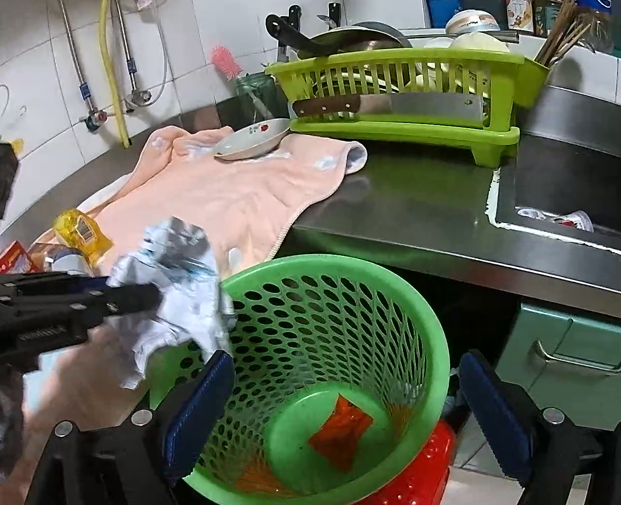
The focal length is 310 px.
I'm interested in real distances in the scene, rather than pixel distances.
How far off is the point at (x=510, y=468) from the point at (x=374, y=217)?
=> Looks like 0.304 m.
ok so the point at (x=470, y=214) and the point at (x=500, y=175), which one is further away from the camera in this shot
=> That's the point at (x=500, y=175).
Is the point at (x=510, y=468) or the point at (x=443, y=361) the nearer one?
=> The point at (x=510, y=468) is nearer the lens.
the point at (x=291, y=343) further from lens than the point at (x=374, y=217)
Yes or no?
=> yes
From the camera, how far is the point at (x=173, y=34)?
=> Approximately 0.620 m.
